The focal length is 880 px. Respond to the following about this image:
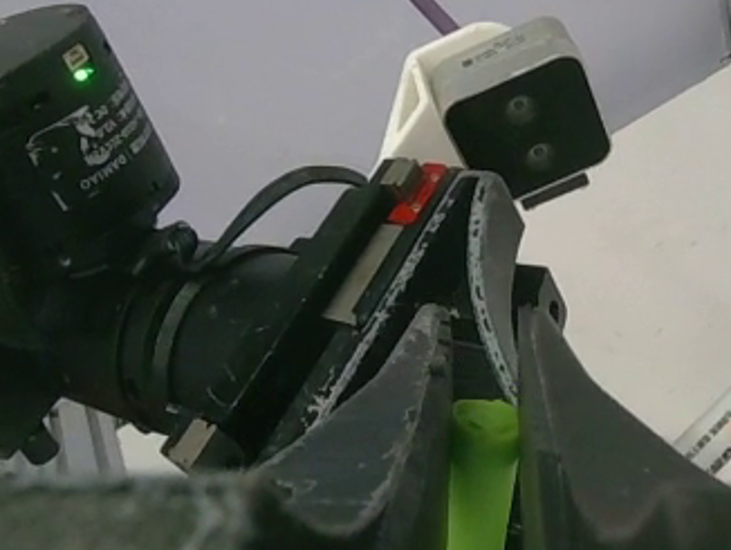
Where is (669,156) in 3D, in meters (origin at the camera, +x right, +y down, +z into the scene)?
(0.260, -0.102, 0.718)

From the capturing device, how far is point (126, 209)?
0.778 feet

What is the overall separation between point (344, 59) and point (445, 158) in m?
0.539

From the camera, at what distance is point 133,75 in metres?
0.696

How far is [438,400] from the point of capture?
0.108m

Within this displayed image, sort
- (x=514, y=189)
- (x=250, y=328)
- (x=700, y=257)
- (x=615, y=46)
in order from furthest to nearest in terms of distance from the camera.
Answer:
1. (x=615, y=46)
2. (x=700, y=257)
3. (x=514, y=189)
4. (x=250, y=328)

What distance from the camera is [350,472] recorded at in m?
0.083

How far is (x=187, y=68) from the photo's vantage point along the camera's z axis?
27.87 inches

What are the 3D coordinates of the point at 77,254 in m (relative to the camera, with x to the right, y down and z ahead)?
(-0.073, -0.006, 0.237)

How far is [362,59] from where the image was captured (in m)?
0.754

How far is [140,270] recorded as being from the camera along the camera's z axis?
24.9 centimetres

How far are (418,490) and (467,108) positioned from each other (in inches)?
6.46

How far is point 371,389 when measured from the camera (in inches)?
4.26

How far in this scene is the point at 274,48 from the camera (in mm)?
724

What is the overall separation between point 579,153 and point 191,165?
53.7 cm

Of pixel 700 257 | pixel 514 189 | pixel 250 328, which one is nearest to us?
pixel 250 328

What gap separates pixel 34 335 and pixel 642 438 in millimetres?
205

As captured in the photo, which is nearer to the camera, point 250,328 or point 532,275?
point 250,328

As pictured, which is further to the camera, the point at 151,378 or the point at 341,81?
the point at 341,81

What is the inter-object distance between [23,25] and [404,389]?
17.6 centimetres

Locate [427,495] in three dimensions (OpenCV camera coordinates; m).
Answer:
(0.006, 0.022, 0.088)

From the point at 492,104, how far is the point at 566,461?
0.162m
